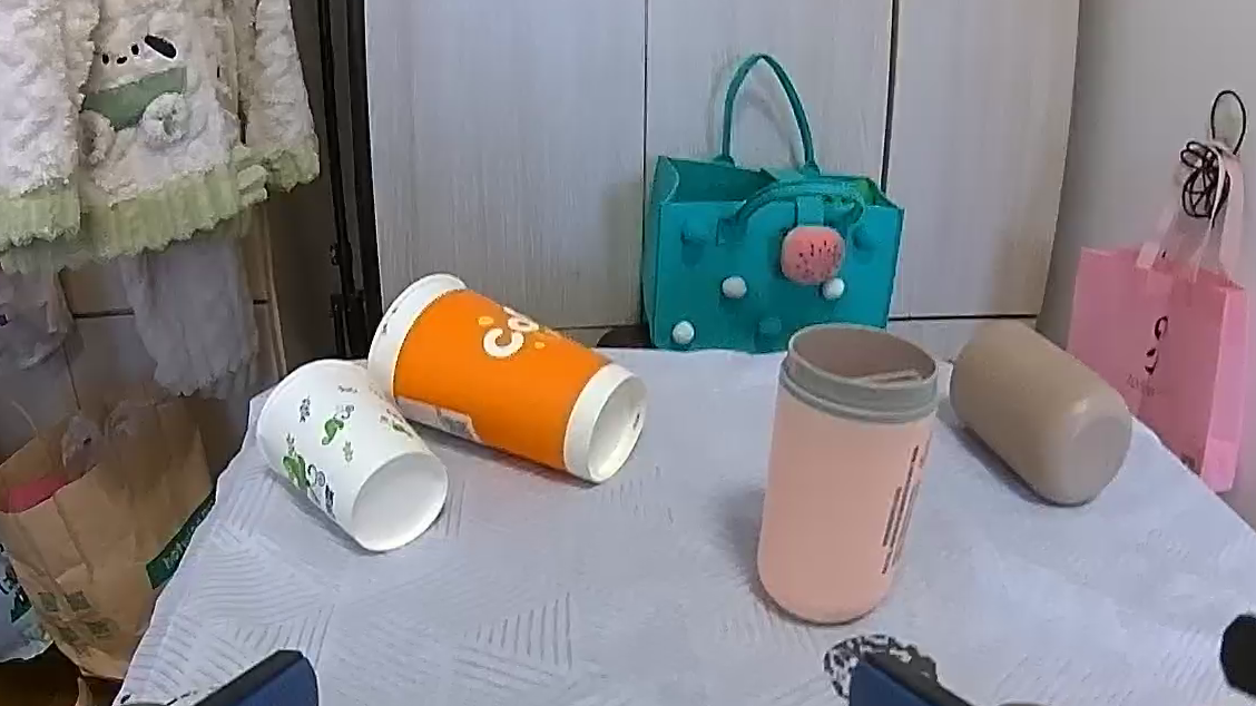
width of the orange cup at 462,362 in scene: 7.0cm.
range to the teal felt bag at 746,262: 91.6cm.
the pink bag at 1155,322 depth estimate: 89.4cm.
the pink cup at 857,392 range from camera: 28.0cm.
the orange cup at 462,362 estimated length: 15.4cm.
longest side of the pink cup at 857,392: 12.3cm.
